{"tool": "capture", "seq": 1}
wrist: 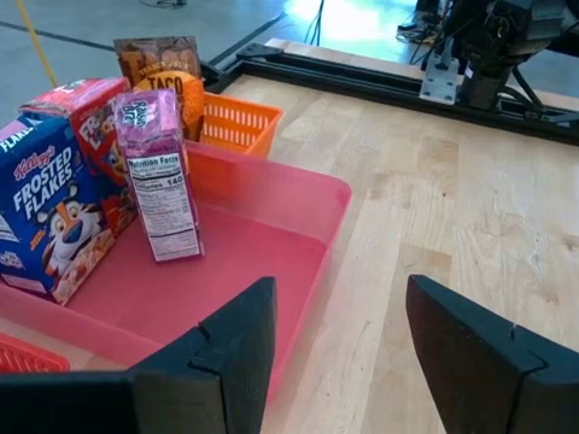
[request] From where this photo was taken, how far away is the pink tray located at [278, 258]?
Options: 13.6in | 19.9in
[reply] 13.6in
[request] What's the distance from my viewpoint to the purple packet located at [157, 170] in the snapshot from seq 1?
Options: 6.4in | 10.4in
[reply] 10.4in
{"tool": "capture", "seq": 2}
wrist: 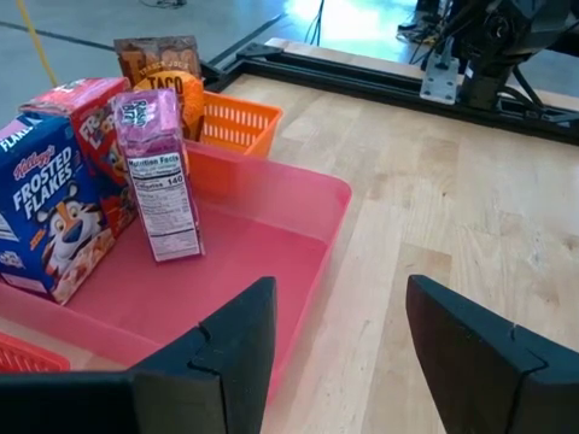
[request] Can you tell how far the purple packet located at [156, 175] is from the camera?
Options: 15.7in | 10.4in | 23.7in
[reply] 10.4in
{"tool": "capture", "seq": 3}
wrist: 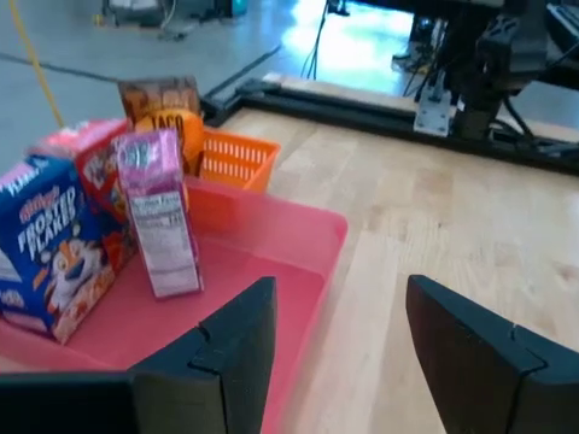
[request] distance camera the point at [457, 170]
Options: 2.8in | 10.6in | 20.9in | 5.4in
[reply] 20.9in
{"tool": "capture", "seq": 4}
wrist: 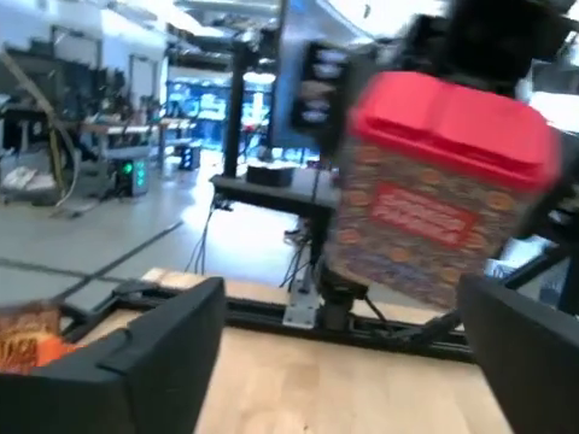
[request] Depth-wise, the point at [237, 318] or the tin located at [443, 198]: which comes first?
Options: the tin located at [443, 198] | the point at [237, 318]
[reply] the tin located at [443, 198]
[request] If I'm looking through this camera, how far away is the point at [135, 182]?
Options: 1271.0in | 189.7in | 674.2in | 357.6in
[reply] 189.7in
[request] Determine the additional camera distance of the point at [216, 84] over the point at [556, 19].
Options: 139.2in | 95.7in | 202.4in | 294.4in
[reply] 202.4in
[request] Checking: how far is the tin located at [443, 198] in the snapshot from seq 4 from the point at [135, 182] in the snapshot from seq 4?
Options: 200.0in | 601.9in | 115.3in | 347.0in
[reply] 200.0in
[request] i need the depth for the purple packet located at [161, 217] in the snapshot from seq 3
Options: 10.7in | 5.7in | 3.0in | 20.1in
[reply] 10.7in
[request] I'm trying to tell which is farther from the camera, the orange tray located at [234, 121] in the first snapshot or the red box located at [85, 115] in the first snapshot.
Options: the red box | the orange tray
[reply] the orange tray
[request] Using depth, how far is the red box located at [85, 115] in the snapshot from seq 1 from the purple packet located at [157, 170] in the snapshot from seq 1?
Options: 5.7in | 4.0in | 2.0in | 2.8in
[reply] 2.8in
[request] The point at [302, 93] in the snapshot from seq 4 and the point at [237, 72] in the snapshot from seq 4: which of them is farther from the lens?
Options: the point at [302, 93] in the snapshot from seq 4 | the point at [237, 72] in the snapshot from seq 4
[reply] the point at [237, 72] in the snapshot from seq 4
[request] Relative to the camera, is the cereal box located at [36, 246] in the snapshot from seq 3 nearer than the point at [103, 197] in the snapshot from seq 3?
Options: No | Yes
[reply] Yes
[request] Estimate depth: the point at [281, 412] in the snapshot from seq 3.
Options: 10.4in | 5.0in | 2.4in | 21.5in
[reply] 10.4in
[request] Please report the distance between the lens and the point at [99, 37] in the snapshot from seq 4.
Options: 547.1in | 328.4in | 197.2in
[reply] 197.2in
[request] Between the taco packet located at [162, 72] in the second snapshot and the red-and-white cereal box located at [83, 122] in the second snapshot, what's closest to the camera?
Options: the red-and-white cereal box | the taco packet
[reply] the red-and-white cereal box
